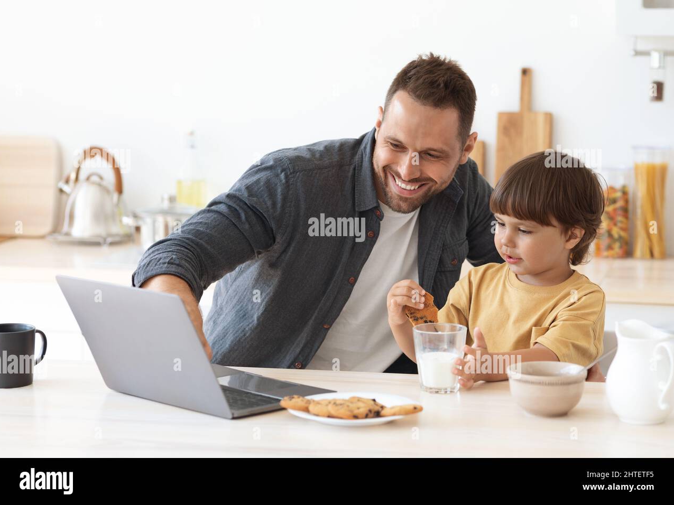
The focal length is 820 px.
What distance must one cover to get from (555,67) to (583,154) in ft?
0.99

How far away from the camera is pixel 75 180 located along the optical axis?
9.78ft

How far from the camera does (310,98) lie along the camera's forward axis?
9.57 ft

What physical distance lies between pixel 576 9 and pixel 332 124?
0.89 m

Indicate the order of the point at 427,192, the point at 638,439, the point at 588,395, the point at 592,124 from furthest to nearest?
the point at 592,124, the point at 427,192, the point at 588,395, the point at 638,439

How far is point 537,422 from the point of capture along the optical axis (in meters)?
1.10

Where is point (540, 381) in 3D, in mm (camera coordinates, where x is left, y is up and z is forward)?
(-268, -170, 1087)

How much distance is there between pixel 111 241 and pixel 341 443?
208cm

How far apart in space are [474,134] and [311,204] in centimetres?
39

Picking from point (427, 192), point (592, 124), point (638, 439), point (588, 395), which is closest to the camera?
point (638, 439)

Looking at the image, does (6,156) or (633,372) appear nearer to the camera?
(633,372)

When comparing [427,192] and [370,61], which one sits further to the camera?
[370,61]

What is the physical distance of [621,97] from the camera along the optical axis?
269cm

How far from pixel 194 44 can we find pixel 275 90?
1.12 ft

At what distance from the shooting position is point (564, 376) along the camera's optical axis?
43.1 inches

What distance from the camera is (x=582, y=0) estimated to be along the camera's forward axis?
2664 mm

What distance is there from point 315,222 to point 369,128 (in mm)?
1197

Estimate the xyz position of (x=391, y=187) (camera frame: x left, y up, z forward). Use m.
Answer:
(-0.12, 0.14, 1.75)

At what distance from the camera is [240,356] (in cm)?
176

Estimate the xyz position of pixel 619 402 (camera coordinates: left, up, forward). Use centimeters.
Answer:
(-37, -20, 109)

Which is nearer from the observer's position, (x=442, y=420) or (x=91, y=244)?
(x=442, y=420)

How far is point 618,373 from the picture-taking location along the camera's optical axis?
109 cm

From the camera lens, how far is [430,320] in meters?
1.41
